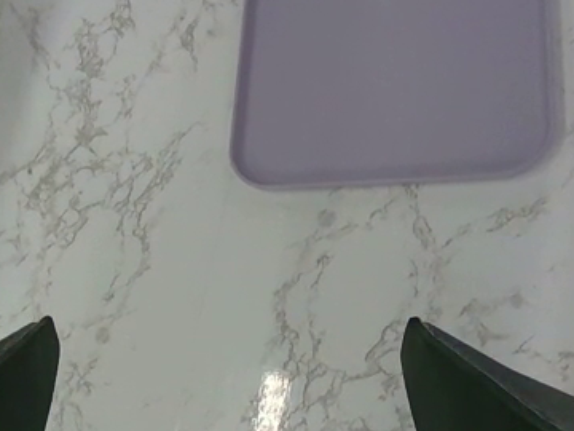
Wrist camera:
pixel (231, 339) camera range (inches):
17.2
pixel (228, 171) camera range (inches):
18.9
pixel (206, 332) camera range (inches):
17.5
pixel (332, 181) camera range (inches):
17.6
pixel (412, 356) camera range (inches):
5.6
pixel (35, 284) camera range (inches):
19.9
